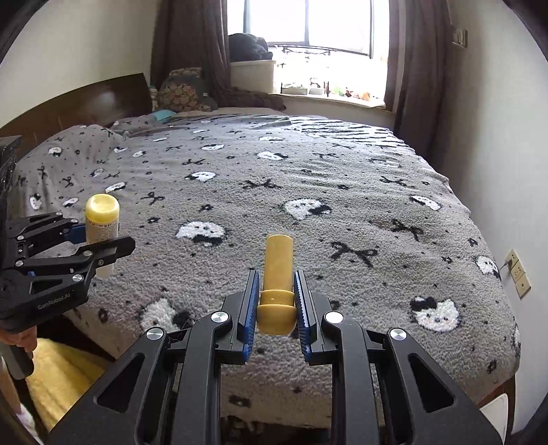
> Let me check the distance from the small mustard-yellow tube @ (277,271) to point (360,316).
7.6 in
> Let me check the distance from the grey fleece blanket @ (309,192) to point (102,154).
40.1 in
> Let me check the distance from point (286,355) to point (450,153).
72.0 in
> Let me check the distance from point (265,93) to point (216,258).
63.5 in
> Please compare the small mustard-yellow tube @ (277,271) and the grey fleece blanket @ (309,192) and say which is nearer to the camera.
the small mustard-yellow tube
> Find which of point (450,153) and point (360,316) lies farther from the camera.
point (450,153)
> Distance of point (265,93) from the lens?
59.1 in
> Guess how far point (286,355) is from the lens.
8.0 in
